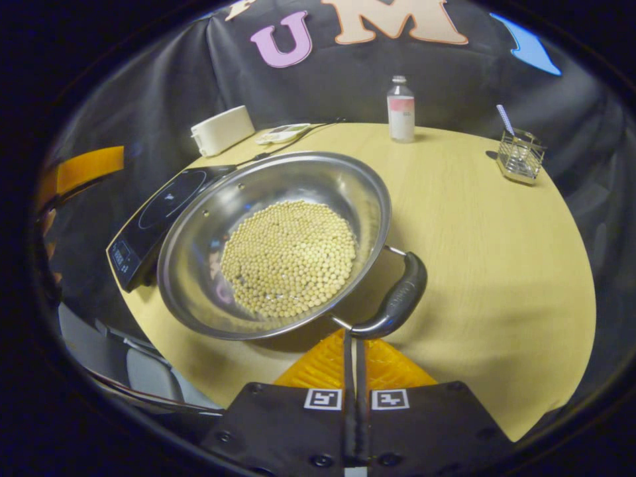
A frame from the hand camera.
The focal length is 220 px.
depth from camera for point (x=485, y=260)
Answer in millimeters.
183 millimeters.

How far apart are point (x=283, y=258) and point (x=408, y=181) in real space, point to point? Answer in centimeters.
23.6 centimeters.

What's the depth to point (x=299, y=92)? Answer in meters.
0.570 meters.

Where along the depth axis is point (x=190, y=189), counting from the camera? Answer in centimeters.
35.9 centimeters.

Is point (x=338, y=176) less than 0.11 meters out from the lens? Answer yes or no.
No.

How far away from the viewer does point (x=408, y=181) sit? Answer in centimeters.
31.0 centimeters.

